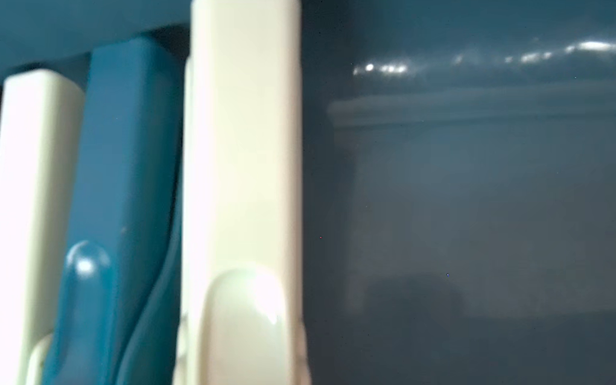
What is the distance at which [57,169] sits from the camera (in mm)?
101

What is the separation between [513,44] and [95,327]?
0.109 m

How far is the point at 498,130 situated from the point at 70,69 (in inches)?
4.55

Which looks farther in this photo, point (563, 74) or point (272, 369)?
point (563, 74)

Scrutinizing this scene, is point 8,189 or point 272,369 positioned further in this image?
point 8,189

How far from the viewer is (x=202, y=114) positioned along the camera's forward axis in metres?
0.079

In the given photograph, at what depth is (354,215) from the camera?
107mm

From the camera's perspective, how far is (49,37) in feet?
0.351

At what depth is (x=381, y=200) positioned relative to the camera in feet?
0.347

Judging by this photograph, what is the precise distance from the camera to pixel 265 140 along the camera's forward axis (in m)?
0.080

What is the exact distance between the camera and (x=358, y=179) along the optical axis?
10.8 cm

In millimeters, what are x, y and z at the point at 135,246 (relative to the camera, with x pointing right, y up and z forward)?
(-40, -12, 88)

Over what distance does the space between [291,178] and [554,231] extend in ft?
0.191

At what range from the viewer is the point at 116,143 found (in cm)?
9.3

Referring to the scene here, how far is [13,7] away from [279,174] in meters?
0.084

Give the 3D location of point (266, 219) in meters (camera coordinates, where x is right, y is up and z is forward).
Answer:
(-0.009, -0.005, 0.077)
